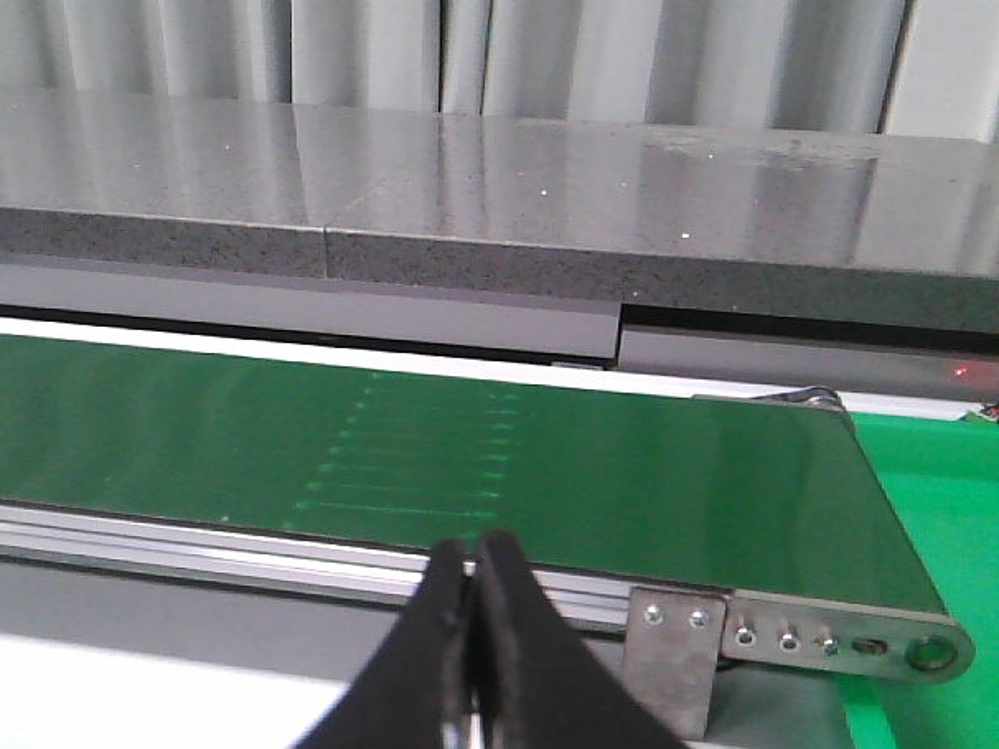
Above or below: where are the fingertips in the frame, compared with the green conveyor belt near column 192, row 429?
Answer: below
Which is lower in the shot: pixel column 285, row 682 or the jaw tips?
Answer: pixel column 285, row 682
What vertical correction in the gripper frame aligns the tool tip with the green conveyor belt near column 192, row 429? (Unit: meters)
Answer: 0.086 down
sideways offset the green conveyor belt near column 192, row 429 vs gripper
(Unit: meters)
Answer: 0.133 to the left
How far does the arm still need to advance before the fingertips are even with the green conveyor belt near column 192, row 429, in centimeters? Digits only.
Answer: 24.9
